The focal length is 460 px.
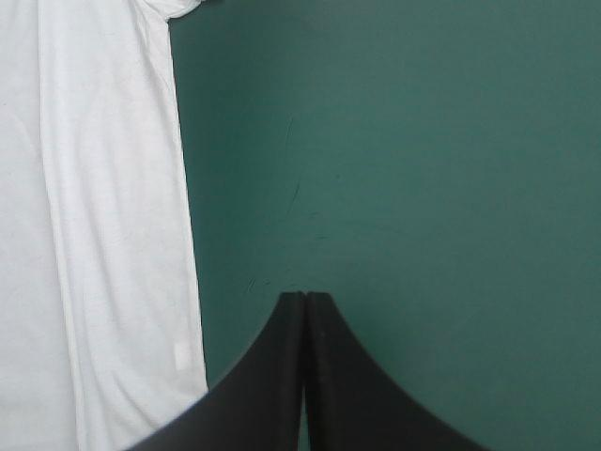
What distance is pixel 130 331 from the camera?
0.38 meters

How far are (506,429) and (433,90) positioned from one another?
269mm

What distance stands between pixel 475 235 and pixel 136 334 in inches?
11.14

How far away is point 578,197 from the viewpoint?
0.36 meters

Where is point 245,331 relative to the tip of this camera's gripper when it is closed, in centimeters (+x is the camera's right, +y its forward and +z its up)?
(-4.4, 25.0, -7.0)

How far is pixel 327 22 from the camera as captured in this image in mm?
431

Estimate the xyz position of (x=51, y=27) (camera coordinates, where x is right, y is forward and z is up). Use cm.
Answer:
(-24.1, 45.5, 17.1)

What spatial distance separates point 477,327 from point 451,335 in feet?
0.07

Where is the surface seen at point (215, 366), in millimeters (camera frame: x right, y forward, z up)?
(-66, 367, -128)

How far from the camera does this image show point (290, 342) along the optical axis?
0.09 m

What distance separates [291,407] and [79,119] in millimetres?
425

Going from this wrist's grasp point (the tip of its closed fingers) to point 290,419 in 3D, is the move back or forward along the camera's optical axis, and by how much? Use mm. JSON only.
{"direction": "back", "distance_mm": 56}

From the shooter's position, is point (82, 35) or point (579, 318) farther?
point (82, 35)

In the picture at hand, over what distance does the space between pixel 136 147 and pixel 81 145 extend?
0.05 metres

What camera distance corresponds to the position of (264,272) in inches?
15.04

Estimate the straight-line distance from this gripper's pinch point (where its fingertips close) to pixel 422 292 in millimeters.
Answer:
262

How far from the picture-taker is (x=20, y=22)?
0.46m

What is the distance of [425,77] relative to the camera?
40.6cm

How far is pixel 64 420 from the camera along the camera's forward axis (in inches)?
14.52

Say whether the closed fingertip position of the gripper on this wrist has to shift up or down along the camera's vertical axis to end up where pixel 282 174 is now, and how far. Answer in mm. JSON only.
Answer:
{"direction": "up", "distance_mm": 58}

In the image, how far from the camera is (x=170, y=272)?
388mm

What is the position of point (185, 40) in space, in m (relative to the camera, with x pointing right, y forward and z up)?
(-0.108, 0.444, 0.155)

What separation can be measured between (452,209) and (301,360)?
30.6 centimetres
